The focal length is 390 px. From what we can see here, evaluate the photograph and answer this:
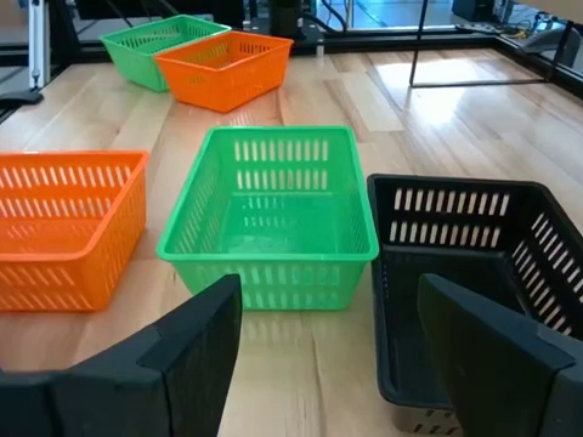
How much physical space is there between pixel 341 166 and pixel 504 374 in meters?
0.243

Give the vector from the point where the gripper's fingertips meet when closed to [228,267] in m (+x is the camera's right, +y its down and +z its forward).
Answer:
(-0.044, 0.006, 0.091)

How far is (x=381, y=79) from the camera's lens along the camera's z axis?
0.561 metres

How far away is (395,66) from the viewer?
0.604 meters

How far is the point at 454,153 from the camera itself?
39.3cm

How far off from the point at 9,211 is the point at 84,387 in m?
0.330

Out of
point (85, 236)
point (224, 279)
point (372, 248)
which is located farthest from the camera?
point (85, 236)

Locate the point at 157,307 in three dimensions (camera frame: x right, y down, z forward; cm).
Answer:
(-8.2, 5.5, 24.3)

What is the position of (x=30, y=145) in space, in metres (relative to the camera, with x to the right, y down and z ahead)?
(-0.277, -0.078, 0.421)

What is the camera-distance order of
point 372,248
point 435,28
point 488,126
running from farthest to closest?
point 435,28
point 488,126
point 372,248

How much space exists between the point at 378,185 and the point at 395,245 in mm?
47

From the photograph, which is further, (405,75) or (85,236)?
(405,75)

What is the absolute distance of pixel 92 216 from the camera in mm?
303

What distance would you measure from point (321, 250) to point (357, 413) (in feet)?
0.375

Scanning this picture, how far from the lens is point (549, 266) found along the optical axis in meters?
0.220

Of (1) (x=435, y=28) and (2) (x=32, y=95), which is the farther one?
(1) (x=435, y=28)

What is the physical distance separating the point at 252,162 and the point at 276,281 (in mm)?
139

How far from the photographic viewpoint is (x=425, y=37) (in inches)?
26.75

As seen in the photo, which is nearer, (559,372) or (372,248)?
(559,372)

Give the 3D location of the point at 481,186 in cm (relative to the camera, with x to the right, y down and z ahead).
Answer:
(12.1, -2.0, 24.6)

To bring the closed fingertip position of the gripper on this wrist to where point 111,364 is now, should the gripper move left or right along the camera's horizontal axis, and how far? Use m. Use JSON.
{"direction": "left", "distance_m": 0.040}

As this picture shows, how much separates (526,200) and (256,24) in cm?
62.3

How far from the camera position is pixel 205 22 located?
1.930ft

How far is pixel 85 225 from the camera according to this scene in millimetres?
301

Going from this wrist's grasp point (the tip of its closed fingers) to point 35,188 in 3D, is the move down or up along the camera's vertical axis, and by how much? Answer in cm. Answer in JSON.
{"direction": "up", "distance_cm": 4.1}

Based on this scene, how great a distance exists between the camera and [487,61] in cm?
62.2

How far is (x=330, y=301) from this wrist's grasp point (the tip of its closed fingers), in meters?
0.119
